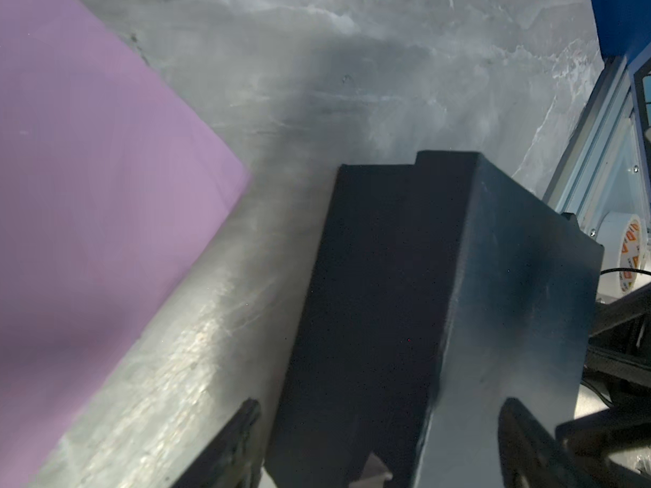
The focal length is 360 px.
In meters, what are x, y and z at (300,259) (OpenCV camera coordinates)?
(-0.009, 0.006, 0.162)

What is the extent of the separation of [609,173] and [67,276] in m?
0.471

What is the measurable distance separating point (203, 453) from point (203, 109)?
9.9 centimetres

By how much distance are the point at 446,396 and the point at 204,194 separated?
10.3cm

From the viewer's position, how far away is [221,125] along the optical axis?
13.5 cm

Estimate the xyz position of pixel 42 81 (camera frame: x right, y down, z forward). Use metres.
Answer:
(-0.075, -0.042, 0.109)

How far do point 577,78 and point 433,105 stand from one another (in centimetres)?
21.1

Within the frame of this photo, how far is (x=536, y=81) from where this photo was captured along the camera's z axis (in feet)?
0.823

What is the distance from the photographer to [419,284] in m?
0.112

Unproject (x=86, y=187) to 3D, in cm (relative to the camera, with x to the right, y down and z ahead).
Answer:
(-6.9, -1.6, 11.8)

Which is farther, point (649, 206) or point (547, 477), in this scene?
point (649, 206)

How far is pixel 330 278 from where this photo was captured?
0.153 m

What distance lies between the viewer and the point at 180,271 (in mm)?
136

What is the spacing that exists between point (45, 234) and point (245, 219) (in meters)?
0.057

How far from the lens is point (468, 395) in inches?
4.29

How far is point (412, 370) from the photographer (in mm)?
109

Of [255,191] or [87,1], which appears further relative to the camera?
[255,191]

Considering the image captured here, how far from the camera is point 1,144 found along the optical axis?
107mm

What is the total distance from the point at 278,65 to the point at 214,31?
2.4cm

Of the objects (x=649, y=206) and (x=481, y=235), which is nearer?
(x=481, y=235)

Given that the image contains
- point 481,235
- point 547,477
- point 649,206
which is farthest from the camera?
point 649,206

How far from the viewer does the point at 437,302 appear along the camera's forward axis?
0.345 ft

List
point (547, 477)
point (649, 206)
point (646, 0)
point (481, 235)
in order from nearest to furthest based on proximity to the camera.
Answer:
point (547, 477) < point (481, 235) < point (646, 0) < point (649, 206)
